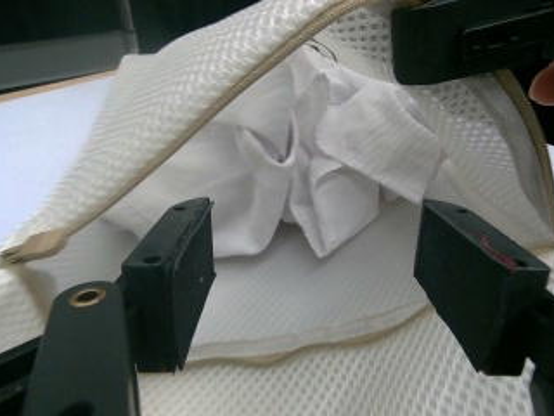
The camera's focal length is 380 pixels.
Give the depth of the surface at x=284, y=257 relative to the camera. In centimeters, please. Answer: 22.1 centimeters
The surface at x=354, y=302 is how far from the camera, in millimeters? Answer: 200 millimeters
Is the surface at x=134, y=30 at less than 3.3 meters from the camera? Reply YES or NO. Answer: YES
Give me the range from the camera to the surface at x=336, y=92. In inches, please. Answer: 9.2 inches
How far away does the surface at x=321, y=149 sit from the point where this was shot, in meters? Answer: 0.221 meters
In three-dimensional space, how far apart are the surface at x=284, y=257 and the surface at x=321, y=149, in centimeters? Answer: 6.7 centimeters
